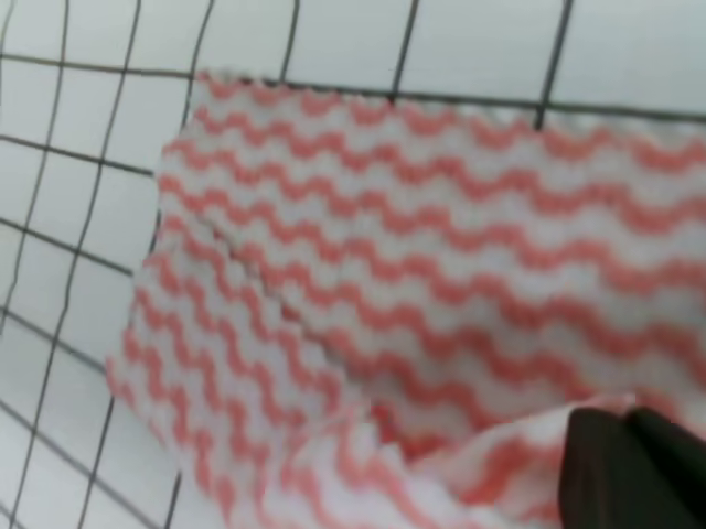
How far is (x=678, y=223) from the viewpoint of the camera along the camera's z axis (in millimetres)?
163

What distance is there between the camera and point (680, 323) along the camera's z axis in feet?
0.529

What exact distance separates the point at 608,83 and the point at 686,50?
0.019 meters

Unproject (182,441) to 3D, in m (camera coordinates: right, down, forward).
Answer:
(-0.058, 0.057, 0.245)

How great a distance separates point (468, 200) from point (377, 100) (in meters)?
0.044

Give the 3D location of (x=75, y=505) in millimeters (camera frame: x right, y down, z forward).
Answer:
(-108, 90, 275)

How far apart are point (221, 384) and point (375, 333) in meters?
0.065

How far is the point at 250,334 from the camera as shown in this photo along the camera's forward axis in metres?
0.230

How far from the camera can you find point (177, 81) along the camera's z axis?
25.2 centimetres

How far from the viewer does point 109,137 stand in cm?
27.0

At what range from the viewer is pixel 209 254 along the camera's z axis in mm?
241

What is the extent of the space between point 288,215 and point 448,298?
0.212 ft

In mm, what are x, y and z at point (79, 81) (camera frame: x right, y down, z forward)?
(-108, -84, 281)

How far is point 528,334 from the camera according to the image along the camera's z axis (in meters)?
0.180

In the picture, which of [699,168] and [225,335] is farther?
[225,335]

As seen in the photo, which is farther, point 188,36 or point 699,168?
point 188,36

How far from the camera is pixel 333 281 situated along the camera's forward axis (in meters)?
0.215

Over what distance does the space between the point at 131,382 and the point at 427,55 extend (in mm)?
162

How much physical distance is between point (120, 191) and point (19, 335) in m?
0.086

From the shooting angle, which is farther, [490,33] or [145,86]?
[145,86]

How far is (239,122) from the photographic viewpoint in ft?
0.781
